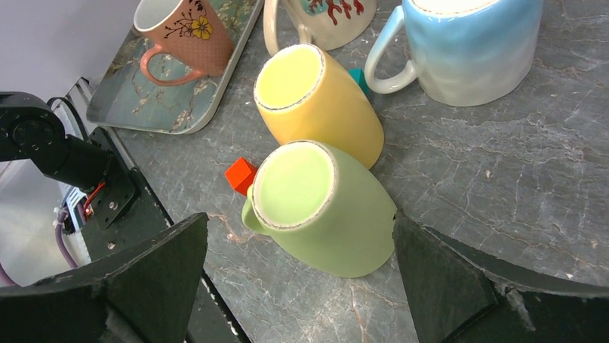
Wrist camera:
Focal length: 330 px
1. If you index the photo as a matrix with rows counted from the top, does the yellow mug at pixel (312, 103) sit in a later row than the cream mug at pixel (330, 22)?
yes
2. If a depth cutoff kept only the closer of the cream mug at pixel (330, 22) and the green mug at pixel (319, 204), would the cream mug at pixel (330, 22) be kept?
no
